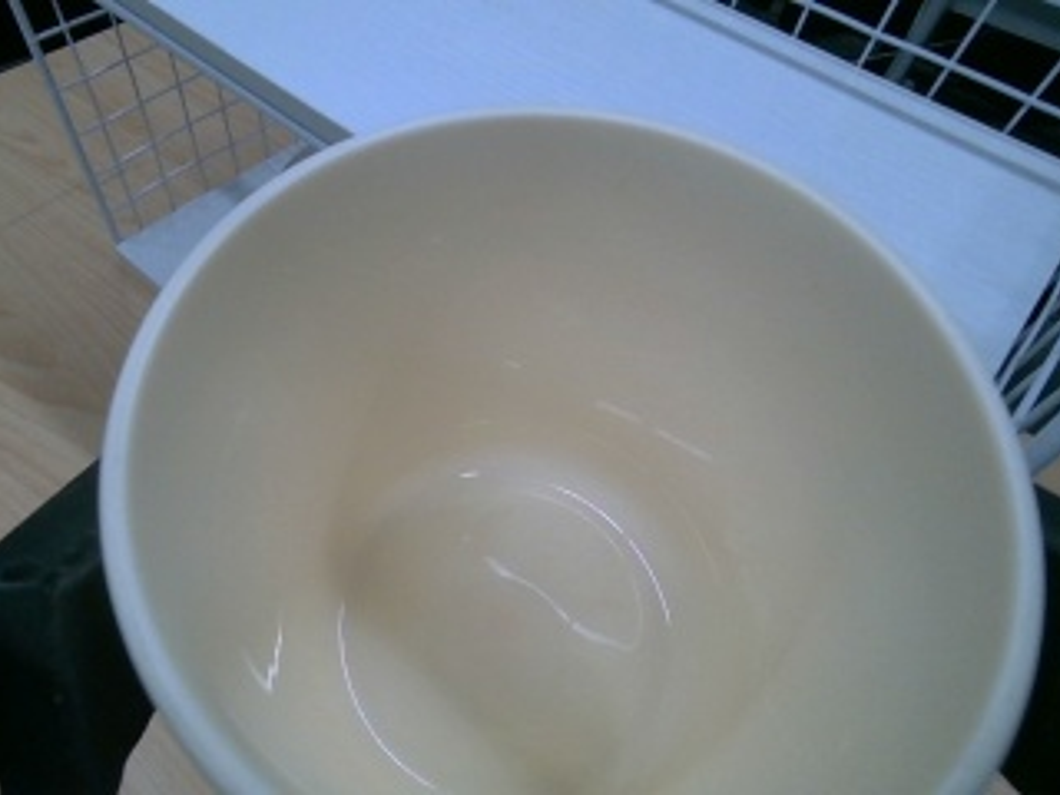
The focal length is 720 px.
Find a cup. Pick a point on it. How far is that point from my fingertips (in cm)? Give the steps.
Where the fingertips would meet: at (516, 439), depth ≈ 11.2 cm
Cup: at (554, 481), depth ≈ 13.8 cm
Forward = object depth − fingertip depth = 13.8 − 11.2 = 2.6 cm
Right of the fingertips ≈ 0.9 cm
Down from the fingertips ≈ 1.0 cm
Straight-line distance = √(forward² + right² + down²) = √(2.6² + 0.9² + 1.0²) = 2.9 cm
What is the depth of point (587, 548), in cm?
13.1
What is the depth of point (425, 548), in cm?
13.1
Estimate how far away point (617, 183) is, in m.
0.094
